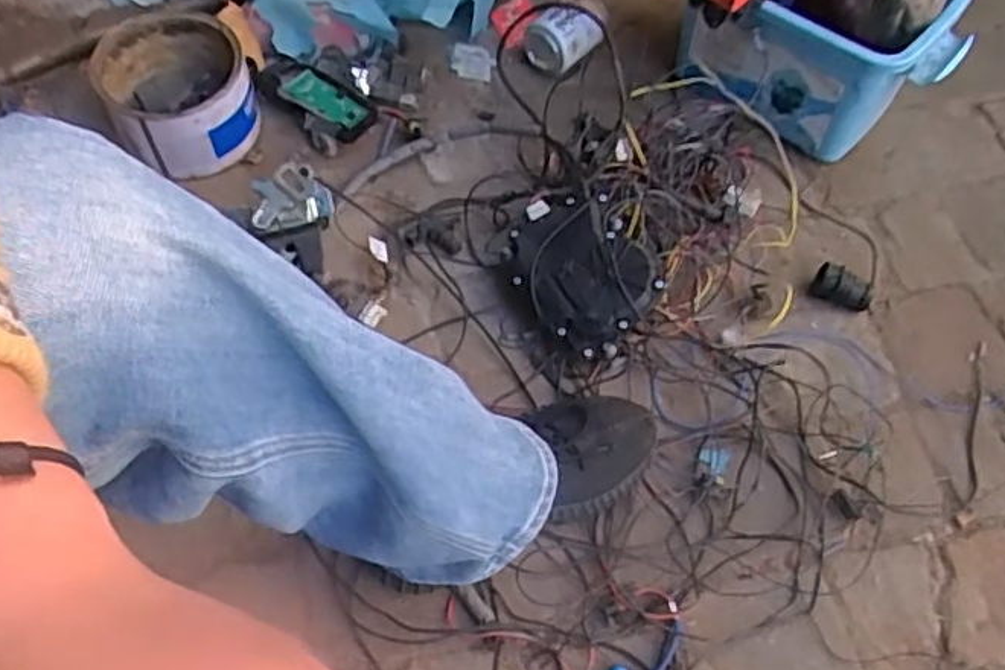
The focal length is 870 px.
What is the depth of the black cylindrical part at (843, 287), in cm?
85.5
